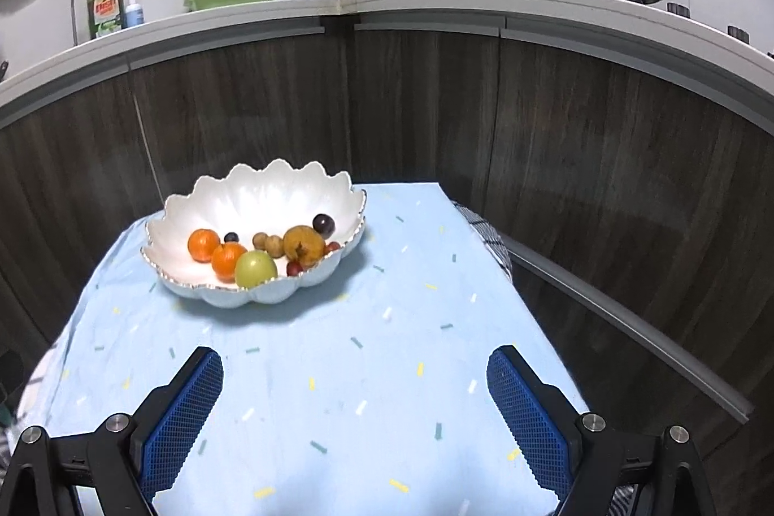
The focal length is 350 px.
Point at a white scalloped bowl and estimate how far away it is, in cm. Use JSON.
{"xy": [275, 199], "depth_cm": 51.4}
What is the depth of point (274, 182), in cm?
51.7
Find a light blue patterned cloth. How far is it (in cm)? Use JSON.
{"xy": [353, 459], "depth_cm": 22.9}
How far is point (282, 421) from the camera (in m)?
0.26
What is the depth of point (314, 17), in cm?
59.4
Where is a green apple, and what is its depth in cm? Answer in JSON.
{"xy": [256, 267], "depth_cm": 35.6}
